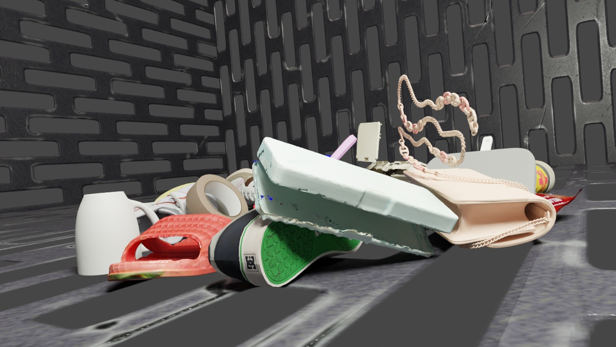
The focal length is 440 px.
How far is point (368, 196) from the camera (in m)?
0.38
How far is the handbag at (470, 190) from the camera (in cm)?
49.3
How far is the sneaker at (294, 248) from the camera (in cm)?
46.8
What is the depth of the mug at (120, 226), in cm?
53.9
